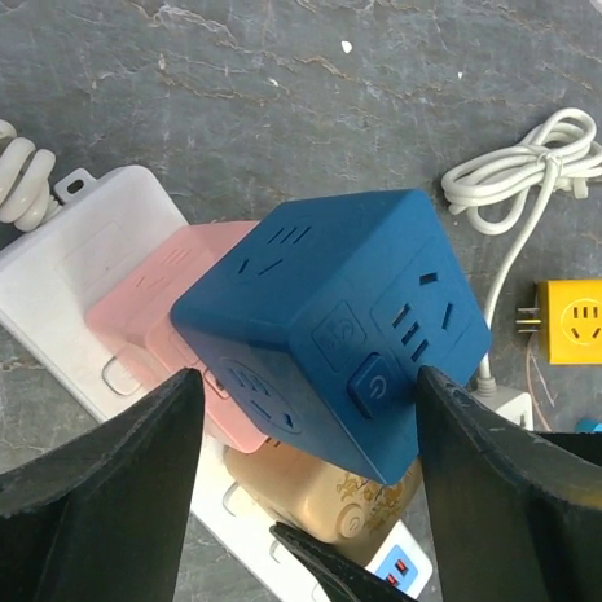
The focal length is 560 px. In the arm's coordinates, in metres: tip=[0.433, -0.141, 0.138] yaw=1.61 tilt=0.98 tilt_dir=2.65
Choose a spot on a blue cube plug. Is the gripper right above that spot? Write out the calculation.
Blue cube plug: pixel (333, 304)
Going straight down, the gripper lands at: (137, 335)
Error right in the image ~ -0.007 m (measured parallel to the ground, though from here the point appears right of the landing spot)
Error up in the image ~ 0.022 m
Image right, in the arm's axes = (cos(yaw), sin(yaw)) = (cos(1.61), sin(1.61)) = (-0.039, 0.999)
Image up, in the arm's axes = (-sin(yaw), cos(yaw)) = (-0.999, -0.039)
Move = error right * image right + error up * image up = -0.007 * (-0.039, 0.999) + 0.022 * (-0.999, -0.039) = (-0.022, -0.008) m
Goal = tip + move = (0.433, -0.141) + (-0.022, -0.008) = (0.411, -0.149) m
Distance to move = sqrt((-0.022)**2 + (-0.008)**2) = 0.023 m
Lined up (within 0.02 m)? 0.023 >= 0.02, so no
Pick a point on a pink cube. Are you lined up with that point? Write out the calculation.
Pink cube: pixel (131, 313)
Going straight down, the gripper lands at: (137, 335)
Error right in the image ~ -0.023 m
Error up in the image ~ 0.015 m
Image right, in the arm's axes = (cos(yaw), sin(yaw)) = (cos(1.61), sin(1.61)) = (-0.039, 0.999)
Image up, in the arm's axes = (-sin(yaw), cos(yaw)) = (-0.999, -0.039)
Move = error right * image right + error up * image up = -0.023 * (-0.039, 0.999) + 0.015 * (-0.999, -0.039) = (-0.014, -0.024) m
Goal = tip + move = (0.433, -0.141) + (-0.014, -0.024) = (0.419, -0.165) m
Distance to move = sqrt((-0.014)**2 + (-0.024)**2) = 0.028 m
Lined up (within 0.02 m)? 0.028 >= 0.02, so no
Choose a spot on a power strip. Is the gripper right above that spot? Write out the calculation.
Power strip: pixel (55, 272)
Going straight down, the gripper lands at: (137, 335)
Error right in the image ~ -0.041 m
Error up in the image ~ 0.030 m
Image right, in the arm's axes = (cos(yaw), sin(yaw)) = (cos(1.61), sin(1.61)) = (-0.039, 0.999)
Image up, in the arm's axes = (-sin(yaw), cos(yaw)) = (-0.999, -0.039)
Move = error right * image right + error up * image up = -0.041 * (-0.039, 0.999) + 0.030 * (-0.999, -0.039) = (-0.028, -0.042) m
Goal = tip + move = (0.433, -0.141) + (-0.028, -0.042) = (0.405, -0.183) m
Distance to move = sqrt((-0.028)**2 + (-0.042)**2) = 0.050 m
Lined up (within 0.02 m)? 0.050 >= 0.02, so no
